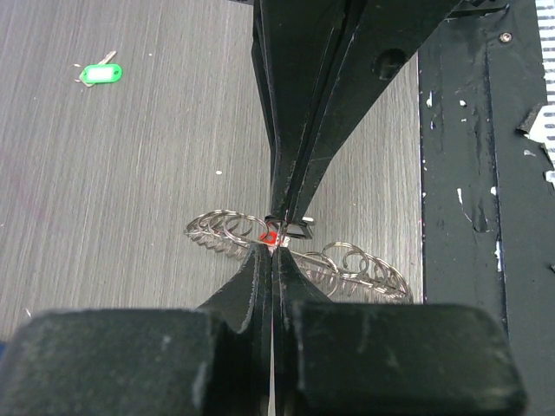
**So how far away from us is the surface at column 349, row 277 in this picture (mm)? Digits only.**
286

**From the camera's point of view, is the surface at column 445, row 386 or the surface at column 96, row 73 farther away?**
surface at column 96, row 73

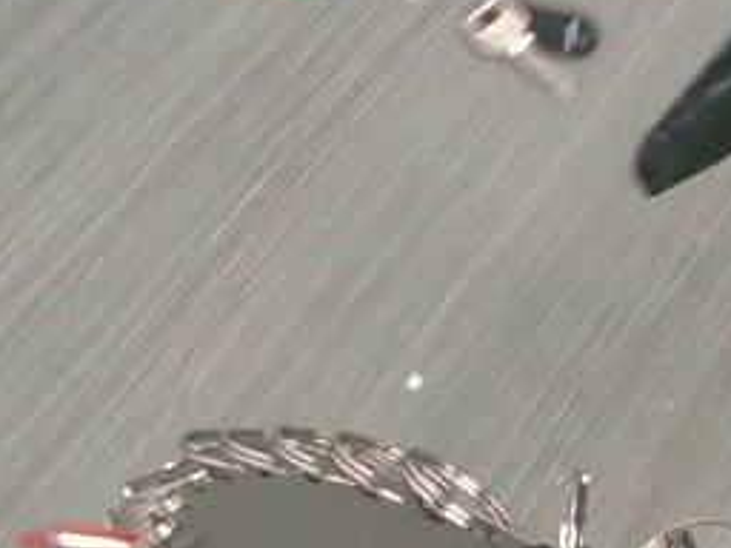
**So how far away from us is the surface at column 452, row 52 in this picture (mm)? Digits only.**
473

